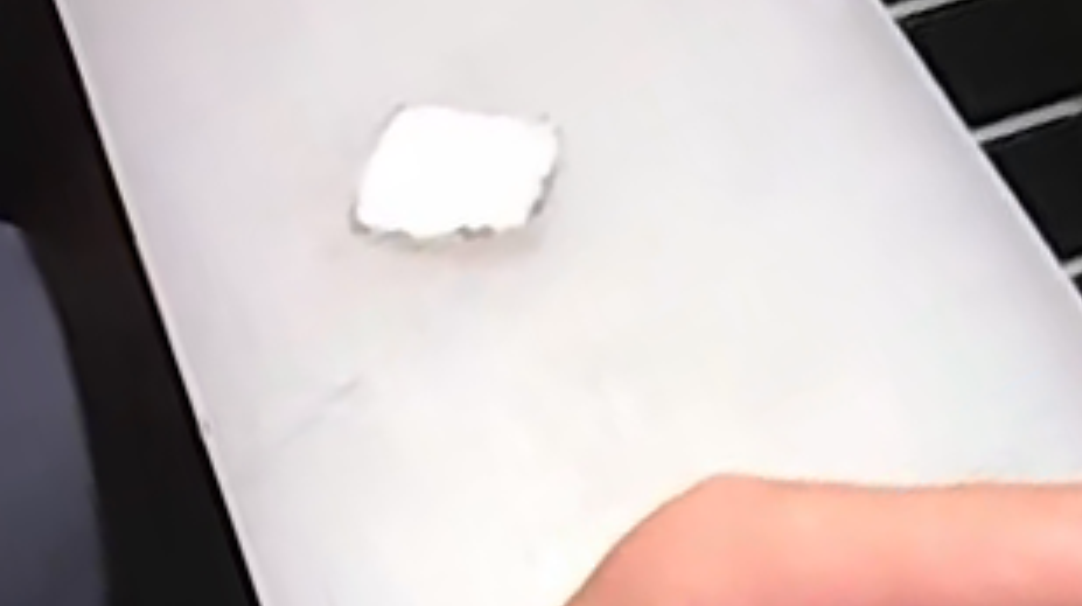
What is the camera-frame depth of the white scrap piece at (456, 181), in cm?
59.4
